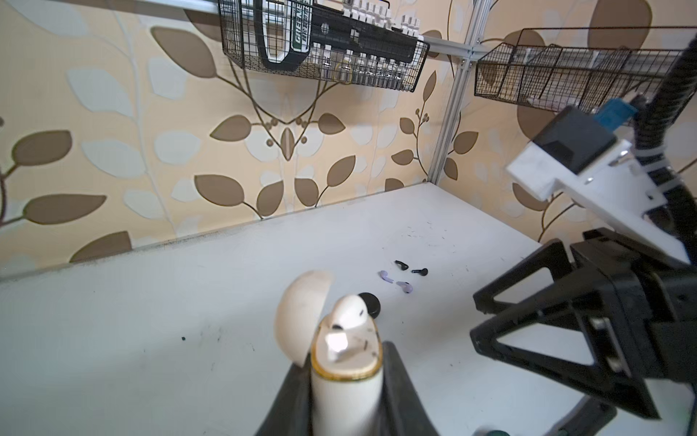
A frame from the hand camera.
Input: Based on this photo, what's the distance between the white charging case @ (345, 392) and the spot at (473, 174)? Round it. Reply in plain English.
Output: I'd say 93 centimeters.
Input: Say which is nearer to the lens: the spot at (187, 179) or the white charging case @ (345, 392). Reply in plain English.
Output: The white charging case @ (345, 392) is closer.
Input: If I'm looking through this camera, how far away is the spot at (601, 263)? Round it. Reply in plain English.
Output: It's about 14 centimeters away.
Input: How far into the scene is the spot at (473, 174), counting from the camera? Round it. Reply in plain English.
Output: Around 86 centimeters.
Input: What is the distance between the spot at (187, 179) and the spot at (488, 110), measured point to point? Round it. Reply in plain English.
Output: They're about 87 centimeters apart.
Input: What's the distance to the spot at (608, 204) from the camera position? Round it. Reply in plain English.
Output: The spot at (608, 204) sits about 14 centimeters away.
Input: Hey, which is nearer the camera, the spot at (110, 310) or the spot at (488, 110)? Reply in plain English.
Output: The spot at (110, 310) is closest.
